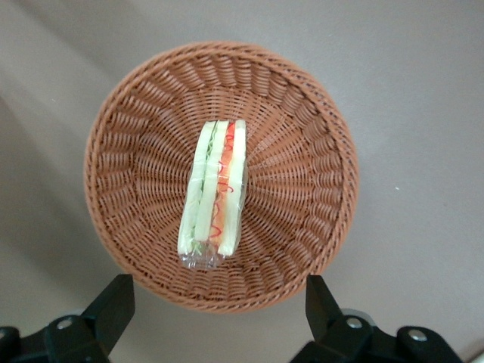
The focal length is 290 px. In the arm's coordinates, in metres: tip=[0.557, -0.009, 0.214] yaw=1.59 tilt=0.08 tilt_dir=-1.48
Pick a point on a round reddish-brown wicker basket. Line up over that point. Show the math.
Round reddish-brown wicker basket: at (298, 213)
Where the gripper would land: (238, 226)
Offset right in the picture ≈ 0.063 m
Offset up in the picture ≈ -0.015 m (as if seen from straight overhead; perspective puts the point's pixel above the landing spot)
Picture right, in the arm's axes = (cos(yaw), sin(yaw)) = (cos(1.59), sin(1.59)) = (-0.019, 1.000)
Picture up, in the arm's axes = (-sin(yaw), cos(yaw)) = (-1.000, -0.019)
Move = offset right × picture right + offset up × picture up = 0.063 × (-0.019, 1.000) + (-0.015) × (-1.000, -0.019) = (0.014, 0.063) m
Goal = tip + move = (0.557, -0.009) + (0.014, 0.063) = (0.571, 0.054) m
Length of the move = √(0.014² + 0.063²) = 0.065 m
Lined up before the move (within 0.02 m)? 0.065 ≥ 0.02, so no
